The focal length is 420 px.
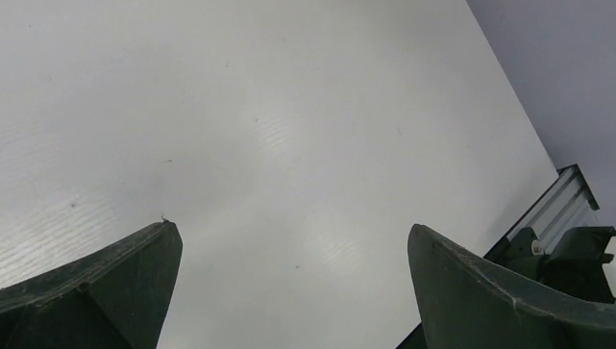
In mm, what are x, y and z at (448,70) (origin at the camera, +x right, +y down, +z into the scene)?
(217, -160, 648)

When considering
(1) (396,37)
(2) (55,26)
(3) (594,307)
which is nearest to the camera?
(3) (594,307)

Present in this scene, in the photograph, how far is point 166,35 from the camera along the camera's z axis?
1.409ft

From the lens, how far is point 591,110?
2.307 feet

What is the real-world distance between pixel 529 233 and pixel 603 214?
0.239 metres

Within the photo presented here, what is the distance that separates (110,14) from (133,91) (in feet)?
0.265

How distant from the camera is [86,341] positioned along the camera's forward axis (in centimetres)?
8.6

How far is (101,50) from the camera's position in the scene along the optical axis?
1.287 feet

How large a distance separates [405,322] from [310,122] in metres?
0.261

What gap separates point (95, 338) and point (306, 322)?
1.177 feet

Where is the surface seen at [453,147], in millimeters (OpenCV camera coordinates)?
(211, -39, 608)

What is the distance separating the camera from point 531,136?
0.720 meters

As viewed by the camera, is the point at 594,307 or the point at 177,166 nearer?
the point at 594,307

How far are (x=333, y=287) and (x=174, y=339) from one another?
174 millimetres

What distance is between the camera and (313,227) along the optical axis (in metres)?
0.459

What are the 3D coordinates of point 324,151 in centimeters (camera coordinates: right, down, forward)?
(1.9, -2.7, 49.1)

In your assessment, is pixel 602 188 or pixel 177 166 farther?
pixel 602 188

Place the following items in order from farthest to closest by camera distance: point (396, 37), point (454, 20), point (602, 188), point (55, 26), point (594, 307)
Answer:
point (602, 188) > point (454, 20) > point (396, 37) > point (55, 26) > point (594, 307)

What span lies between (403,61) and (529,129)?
11.30 inches

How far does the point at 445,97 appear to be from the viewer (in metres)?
0.628

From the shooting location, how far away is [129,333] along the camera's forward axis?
106 mm

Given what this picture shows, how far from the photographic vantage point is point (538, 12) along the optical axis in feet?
2.284

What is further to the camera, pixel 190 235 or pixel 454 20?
pixel 454 20
